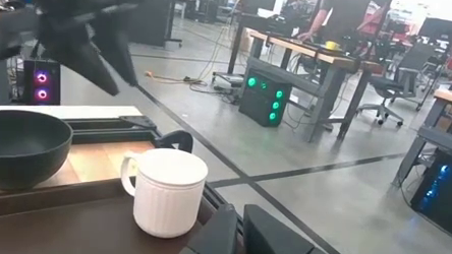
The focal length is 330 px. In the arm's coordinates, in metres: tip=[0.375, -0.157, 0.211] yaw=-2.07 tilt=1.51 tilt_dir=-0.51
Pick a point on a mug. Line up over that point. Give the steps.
Mug: at (169, 193)
Spot straight below the gripper: below the image
Error right in the image ≈ -0.034 m
Error up in the image ≈ 0.248 m
Image right, in the arm's axes = (cos(yaw), sin(yaw)) = (cos(-2.07), sin(-2.07)) = (-0.479, -0.878)
Image up, in the arm's axes = (-sin(yaw), cos(yaw)) = (0.878, -0.479)
Move = error right × image right + error up × image up = -0.034 × (-0.479, -0.878) + 0.248 × (0.878, -0.479) = (0.234, -0.089) m
New position = tip + move = (0.375, -0.157) + (0.234, -0.089) = (0.609, -0.246) m
Length of the move = √(0.234² + (-0.089)²) = 0.250 m
Lined up before moving (within 0.02 m)? 0.250 ≥ 0.02, so no
